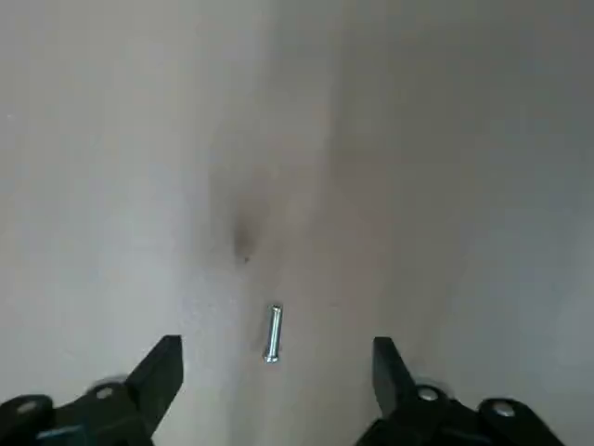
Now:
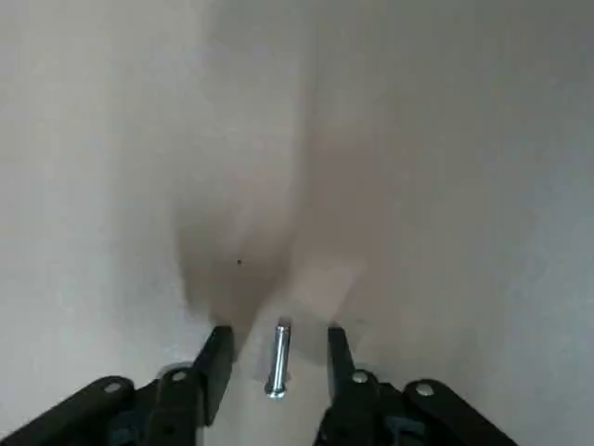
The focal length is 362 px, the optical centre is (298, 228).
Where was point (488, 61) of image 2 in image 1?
[419, 121]
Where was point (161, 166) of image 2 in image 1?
[192, 189]
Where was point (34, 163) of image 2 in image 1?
[101, 185]
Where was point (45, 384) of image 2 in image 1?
[95, 351]
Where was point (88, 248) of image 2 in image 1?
[135, 247]
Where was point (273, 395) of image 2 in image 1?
[269, 359]
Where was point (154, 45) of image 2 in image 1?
[191, 107]
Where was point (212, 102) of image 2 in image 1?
[229, 145]
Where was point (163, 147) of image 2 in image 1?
[194, 175]
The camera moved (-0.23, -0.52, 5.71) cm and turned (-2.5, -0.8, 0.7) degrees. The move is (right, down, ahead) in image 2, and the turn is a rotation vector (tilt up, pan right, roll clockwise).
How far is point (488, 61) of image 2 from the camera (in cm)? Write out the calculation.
In image 1: (419, 121)
Lens distortion: small
Corrected for the turn = (419, 121) rotated by (2.5, 0.8, -0.7) degrees = (425, 101)
Parallax in x = 425 − 488 = -63 px
Pixels from centre = 425 − 298 = 127 px
Depth = (focal length × move right − pixels from centre × move ahead) / parallax = (362 × (-0.23) − 127 × 5.71) / (-63) = (-83.26 − 725.17) / (-63) = -808.43 / (-63) = 12.8 cm
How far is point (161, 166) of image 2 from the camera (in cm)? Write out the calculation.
In image 1: (192, 189)
Lens distortion: small
Corrected for the turn = (192, 189) rotated by (2.5, 0.8, -0.7) degrees = (196, 174)
Parallax in x = 196 − 161 = 35 px
Pixels from centre = 196 − 298 = -102 px
Depth = (focal length × move right − pixels from centre × move ahead) / parallax = (362 × (-0.23) − (-102) × 5.71) / 35 = (-83.26 − (-582.42)) / 35 = 499.16 / 35 = 14.3 cm
